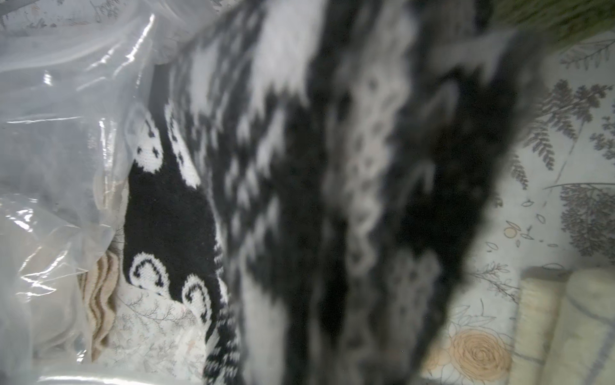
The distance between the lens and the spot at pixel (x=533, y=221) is 15.2 cm.
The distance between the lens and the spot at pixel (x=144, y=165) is 20.4 cm.
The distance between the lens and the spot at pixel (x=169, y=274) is 21.8 cm.
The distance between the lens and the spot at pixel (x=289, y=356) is 6.5 cm.
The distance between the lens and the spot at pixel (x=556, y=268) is 14.9 cm.
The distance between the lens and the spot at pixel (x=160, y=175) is 19.4 cm.
